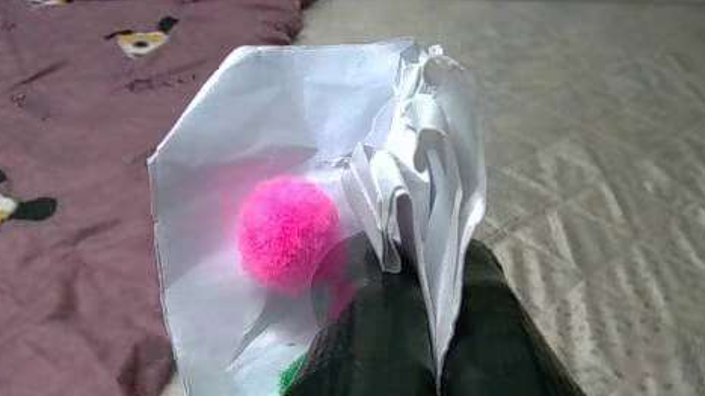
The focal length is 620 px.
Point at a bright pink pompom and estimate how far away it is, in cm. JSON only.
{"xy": [289, 230], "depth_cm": 10.3}
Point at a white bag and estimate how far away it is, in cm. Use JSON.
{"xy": [372, 121], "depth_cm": 10.9}
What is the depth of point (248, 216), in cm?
10.7
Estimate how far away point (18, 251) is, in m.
0.619
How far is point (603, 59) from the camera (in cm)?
102.4
